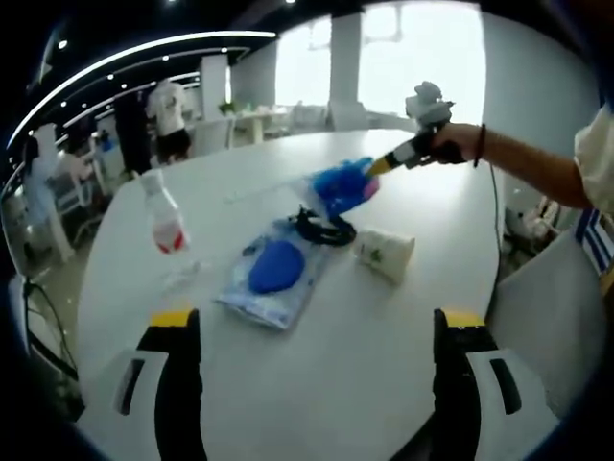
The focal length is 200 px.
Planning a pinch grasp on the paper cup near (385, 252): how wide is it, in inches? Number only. 2.3
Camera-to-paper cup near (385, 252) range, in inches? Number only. 10.8
